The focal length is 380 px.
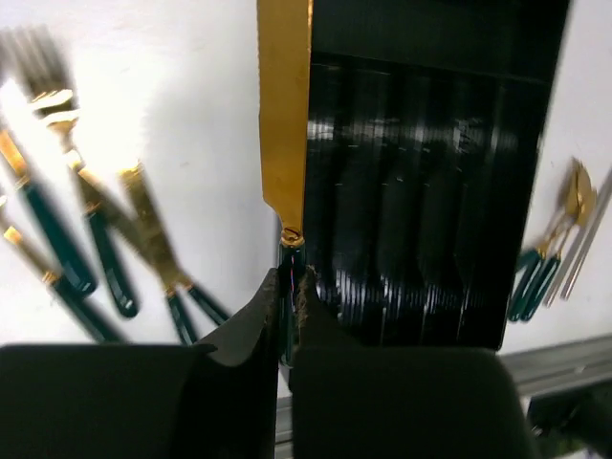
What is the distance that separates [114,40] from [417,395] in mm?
271

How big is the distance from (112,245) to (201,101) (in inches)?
4.59

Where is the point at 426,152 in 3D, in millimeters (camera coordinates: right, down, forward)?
(103, -69, 323)

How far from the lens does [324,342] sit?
78 millimetres

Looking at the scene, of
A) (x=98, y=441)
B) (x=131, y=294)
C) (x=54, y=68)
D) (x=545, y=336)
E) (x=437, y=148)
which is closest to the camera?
(x=98, y=441)

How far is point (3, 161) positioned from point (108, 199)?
2.40 inches

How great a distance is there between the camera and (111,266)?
260 millimetres

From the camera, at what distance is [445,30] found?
298 mm

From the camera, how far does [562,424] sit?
0.510m

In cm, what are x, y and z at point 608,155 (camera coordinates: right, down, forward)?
(33.7, -8.7, 41.4)

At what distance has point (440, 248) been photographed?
1.172 ft

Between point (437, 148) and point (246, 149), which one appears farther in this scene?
point (437, 148)

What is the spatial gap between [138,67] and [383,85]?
0.176 meters

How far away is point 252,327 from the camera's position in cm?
8.8

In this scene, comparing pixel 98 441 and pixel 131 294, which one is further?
pixel 131 294

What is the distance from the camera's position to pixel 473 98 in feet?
1.056

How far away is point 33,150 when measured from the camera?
23.0 centimetres

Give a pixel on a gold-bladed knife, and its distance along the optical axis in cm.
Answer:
(284, 115), 12.3 cm
